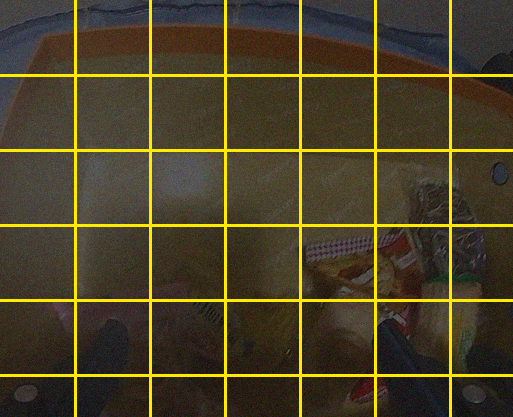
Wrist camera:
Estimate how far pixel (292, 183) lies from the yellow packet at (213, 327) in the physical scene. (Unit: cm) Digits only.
13.4
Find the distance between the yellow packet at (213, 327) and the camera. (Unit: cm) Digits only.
16.2
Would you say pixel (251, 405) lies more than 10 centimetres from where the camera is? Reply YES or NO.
YES
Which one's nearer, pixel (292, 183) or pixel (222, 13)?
pixel (292, 183)
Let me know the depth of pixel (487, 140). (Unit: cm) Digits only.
24.2
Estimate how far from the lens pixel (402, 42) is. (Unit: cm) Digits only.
33.3
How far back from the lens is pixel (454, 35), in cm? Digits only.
32.4
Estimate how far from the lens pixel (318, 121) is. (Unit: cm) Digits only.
23.2
